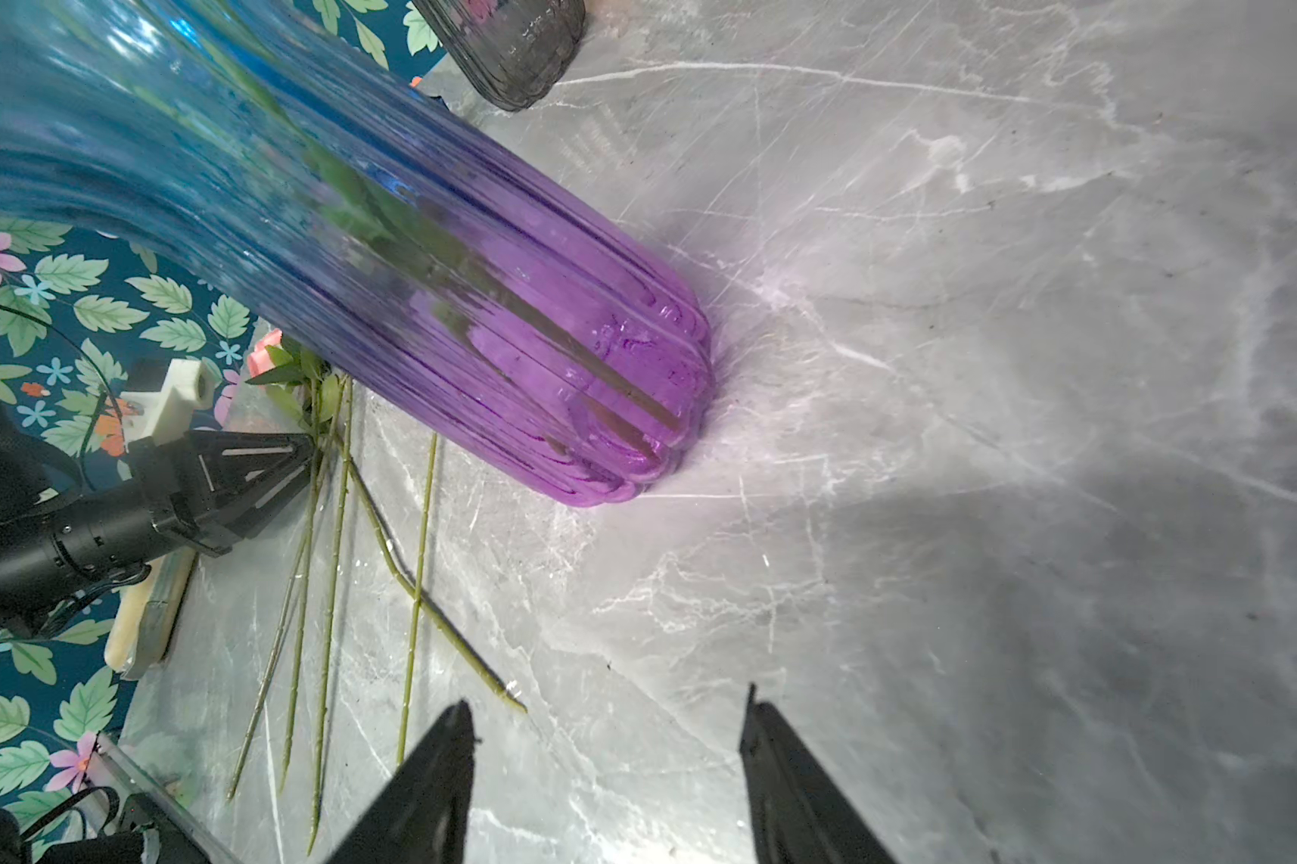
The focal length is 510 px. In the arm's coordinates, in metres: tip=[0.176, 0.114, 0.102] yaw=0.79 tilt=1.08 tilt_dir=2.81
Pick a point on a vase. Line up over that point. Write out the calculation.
Vase: pixel (179, 124)
Spot straight below the gripper: (791, 715)
Error right in the image ≈ -0.061 m
Error up in the image ≈ 0.123 m
Image right, in the arm's axes = (cos(yaw), sin(yaw)) = (cos(0.79), sin(0.79)) = (0.704, 0.710)
Image up, in the arm's axes = (-sin(yaw), cos(yaw)) = (-0.710, 0.704)
Move = error right * image right + error up * image up = -0.061 * (0.704, 0.710) + 0.123 * (-0.710, 0.704) = (-0.130, 0.043) m
New position = tip + move = (0.176, 0.114) + (-0.130, 0.043) = (0.046, 0.157) m
Length of the move = sqrt((-0.130)^2 + 0.043^2) = 0.137 m
Lined up to begin with (within 0.02 m)? 0.137 >= 0.02, so no
